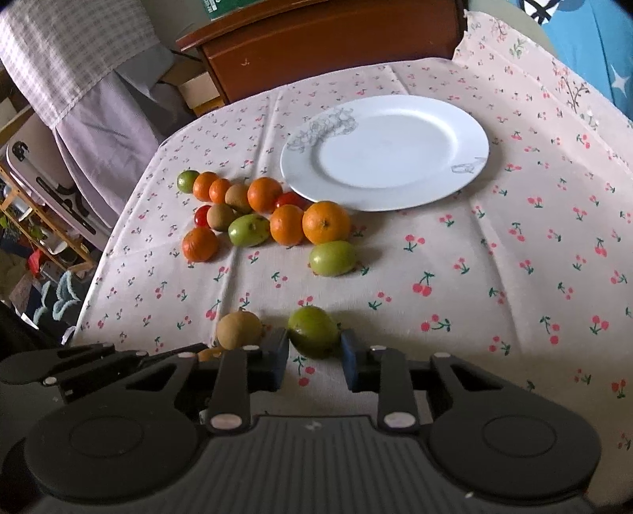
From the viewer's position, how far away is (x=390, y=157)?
0.820ft

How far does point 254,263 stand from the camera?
230 millimetres

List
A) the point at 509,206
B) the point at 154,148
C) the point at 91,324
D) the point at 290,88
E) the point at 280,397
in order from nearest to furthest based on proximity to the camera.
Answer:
1. the point at 280,397
2. the point at 509,206
3. the point at 91,324
4. the point at 290,88
5. the point at 154,148

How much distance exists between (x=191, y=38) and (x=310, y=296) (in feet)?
1.520

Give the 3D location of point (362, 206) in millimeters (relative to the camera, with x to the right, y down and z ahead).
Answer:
(36, -43, 209)

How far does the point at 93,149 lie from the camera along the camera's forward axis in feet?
1.701

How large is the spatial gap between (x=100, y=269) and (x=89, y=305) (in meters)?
0.055

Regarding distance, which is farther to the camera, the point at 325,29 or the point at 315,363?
the point at 325,29

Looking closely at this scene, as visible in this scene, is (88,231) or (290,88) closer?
(290,88)

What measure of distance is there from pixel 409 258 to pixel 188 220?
0.227 m

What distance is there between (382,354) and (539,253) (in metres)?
0.151

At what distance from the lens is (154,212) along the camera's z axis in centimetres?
33.2

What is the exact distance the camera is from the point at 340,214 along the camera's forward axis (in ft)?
0.648

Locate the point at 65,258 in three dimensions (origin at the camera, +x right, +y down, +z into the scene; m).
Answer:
(-0.906, -0.027, 0.799)

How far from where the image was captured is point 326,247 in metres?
0.191

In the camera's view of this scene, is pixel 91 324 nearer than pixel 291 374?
No

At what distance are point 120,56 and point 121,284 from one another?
0.553 meters

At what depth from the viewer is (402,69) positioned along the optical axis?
366 millimetres

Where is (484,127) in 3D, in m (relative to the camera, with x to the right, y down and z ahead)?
(0.183, -0.147, 0.249)

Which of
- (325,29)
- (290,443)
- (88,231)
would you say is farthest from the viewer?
(88,231)

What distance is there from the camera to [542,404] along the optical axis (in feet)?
0.164

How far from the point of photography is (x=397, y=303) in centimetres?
17.3

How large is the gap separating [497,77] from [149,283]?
1.615 ft
